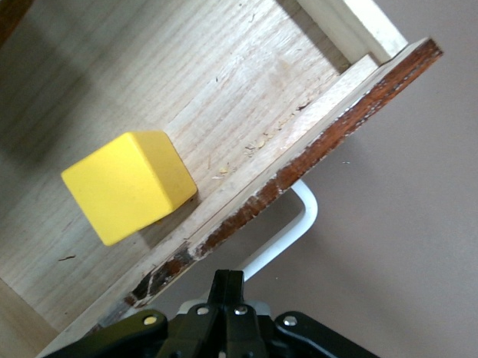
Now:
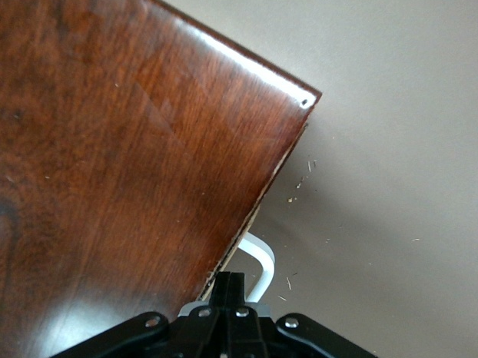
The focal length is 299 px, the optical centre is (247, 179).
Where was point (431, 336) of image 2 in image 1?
[336, 273]
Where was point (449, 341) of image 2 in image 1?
[352, 281]
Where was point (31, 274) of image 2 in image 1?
out of view
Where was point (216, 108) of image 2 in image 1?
out of view
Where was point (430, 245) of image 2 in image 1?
[358, 172]
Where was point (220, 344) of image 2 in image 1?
on the gripper
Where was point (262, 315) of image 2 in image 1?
on the gripper
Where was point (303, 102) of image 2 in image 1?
out of view
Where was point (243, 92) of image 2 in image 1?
out of view
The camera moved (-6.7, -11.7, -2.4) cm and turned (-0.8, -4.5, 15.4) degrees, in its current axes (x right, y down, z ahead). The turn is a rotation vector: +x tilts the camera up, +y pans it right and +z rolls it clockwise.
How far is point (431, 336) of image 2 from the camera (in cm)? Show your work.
Same point in image 1: (336, 273)
Lens distortion: small
Without the rotation = (336, 273) rotated by (0.8, 4.5, -15.4) degrees = (384, 240)
Parallax in y = 240 - 336 = -96 px
Pixels from centre = 240 - 179 = 61 px
Depth = (focal length * move down - pixels from centre * move ahead) / parallax = (299 * (-11.7) - 61 * (-2.4)) / (-96) = (-3498.3 - (-146.4)) / (-96) = -3351.9 / (-96) = 34.9 cm
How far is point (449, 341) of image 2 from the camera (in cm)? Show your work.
Same point in image 1: (352, 281)
Lens distortion: small
Without the rotation = (352, 281) rotated by (0.8, 4.5, -15.4) degrees = (402, 244)
Parallax in y = 244 - 341 = -97 px
Pixels from centre = 244 - 179 = 65 px
Depth = (focal length * move down - pixels from centre * move ahead) / parallax = (299 * (-11.7) - 65 * (-2.4)) / (-97) = (-3498.3 - (-156)) / (-97) = -3342.3 / (-97) = 34.5 cm
